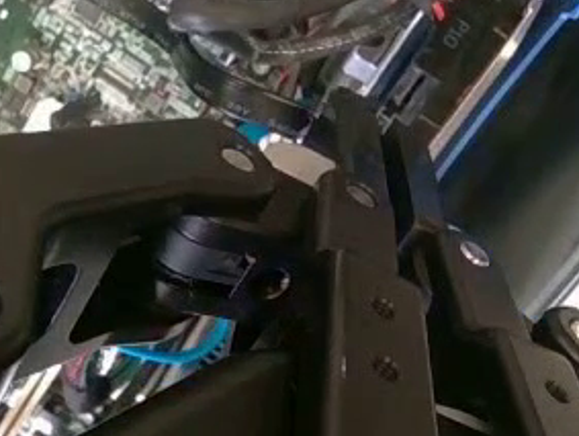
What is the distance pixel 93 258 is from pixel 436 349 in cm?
4.9

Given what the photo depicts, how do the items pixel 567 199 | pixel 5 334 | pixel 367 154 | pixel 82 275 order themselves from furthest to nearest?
pixel 567 199
pixel 367 154
pixel 82 275
pixel 5 334

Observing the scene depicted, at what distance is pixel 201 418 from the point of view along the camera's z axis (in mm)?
79

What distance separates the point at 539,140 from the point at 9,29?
224 mm

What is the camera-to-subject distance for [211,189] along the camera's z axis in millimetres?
106

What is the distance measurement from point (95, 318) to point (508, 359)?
2.02 inches

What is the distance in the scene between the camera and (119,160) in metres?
0.100

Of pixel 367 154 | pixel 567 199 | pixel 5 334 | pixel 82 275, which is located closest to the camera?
pixel 5 334

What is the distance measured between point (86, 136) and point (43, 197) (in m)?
0.016

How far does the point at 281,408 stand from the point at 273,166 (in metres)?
0.043

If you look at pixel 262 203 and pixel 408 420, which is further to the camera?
pixel 262 203

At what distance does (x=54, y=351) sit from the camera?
3.85 inches

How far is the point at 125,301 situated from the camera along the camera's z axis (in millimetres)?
107

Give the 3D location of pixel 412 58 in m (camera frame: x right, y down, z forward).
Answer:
(0.030, -0.039, 0.196)

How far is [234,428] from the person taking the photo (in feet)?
0.261

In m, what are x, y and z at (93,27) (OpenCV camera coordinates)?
(-0.082, -0.080, 0.341)

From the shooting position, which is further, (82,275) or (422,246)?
(422,246)

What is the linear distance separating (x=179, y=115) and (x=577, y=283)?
0.203 m

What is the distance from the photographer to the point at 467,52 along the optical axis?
0.192m

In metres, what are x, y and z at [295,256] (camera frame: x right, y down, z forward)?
(0.001, 0.005, 0.111)

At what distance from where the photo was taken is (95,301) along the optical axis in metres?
0.105

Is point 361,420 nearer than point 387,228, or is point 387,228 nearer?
point 361,420

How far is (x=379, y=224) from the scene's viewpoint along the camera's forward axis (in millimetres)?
119
